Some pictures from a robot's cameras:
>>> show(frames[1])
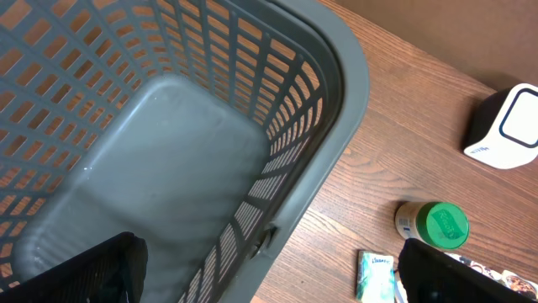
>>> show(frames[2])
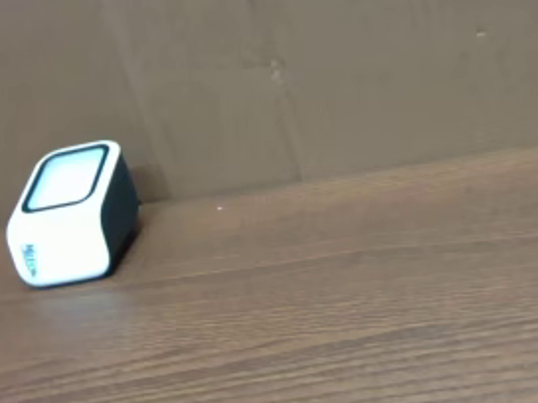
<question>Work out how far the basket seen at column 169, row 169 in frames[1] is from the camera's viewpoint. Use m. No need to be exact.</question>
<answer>0.42</answer>
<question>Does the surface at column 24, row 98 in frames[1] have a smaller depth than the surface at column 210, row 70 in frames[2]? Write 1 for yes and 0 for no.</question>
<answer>1</answer>
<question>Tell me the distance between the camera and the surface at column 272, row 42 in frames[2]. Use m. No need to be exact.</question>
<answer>0.60</answer>
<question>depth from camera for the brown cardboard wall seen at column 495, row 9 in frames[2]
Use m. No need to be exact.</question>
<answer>0.54</answer>
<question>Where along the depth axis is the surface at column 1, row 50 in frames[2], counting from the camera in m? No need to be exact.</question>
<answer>0.68</answer>
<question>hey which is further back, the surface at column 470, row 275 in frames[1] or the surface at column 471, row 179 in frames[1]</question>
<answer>surface at column 471, row 179 in frames[1]</answer>
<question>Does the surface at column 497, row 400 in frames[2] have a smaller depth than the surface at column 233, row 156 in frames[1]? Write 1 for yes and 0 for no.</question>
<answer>1</answer>
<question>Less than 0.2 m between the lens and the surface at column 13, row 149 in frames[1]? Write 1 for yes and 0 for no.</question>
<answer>0</answer>
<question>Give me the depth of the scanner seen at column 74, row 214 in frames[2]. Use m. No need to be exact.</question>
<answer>0.57</answer>
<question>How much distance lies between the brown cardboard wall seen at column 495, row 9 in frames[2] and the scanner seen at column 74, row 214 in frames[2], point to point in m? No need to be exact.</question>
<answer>0.40</answer>
